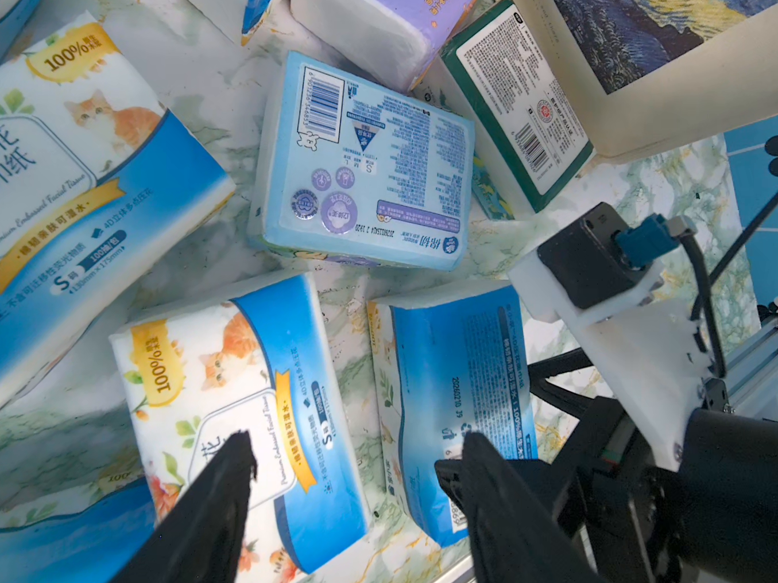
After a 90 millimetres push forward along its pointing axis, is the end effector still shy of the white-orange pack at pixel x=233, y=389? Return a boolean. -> false
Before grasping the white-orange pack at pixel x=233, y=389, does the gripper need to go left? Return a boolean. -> true
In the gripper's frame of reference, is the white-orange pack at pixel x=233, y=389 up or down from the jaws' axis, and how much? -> down by 49 millimetres
